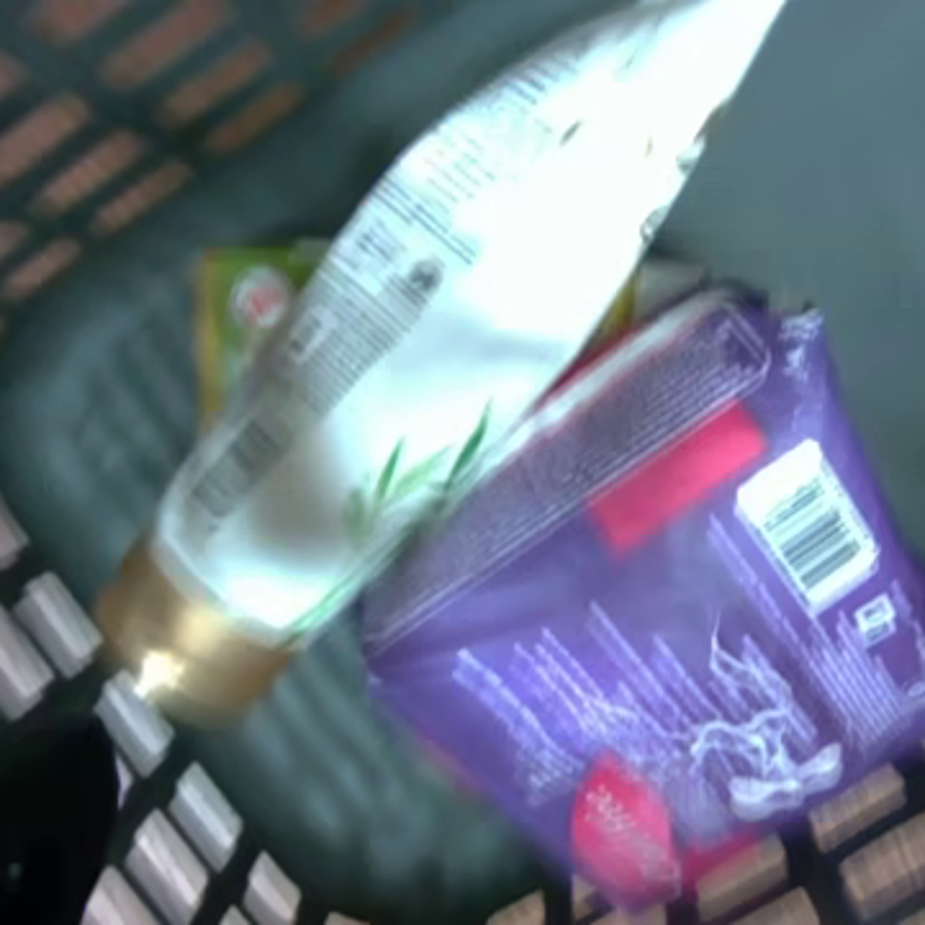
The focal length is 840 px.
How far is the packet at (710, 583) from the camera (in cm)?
19.1
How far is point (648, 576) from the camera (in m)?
0.18
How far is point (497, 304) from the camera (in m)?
0.19
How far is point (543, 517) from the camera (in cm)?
18.1
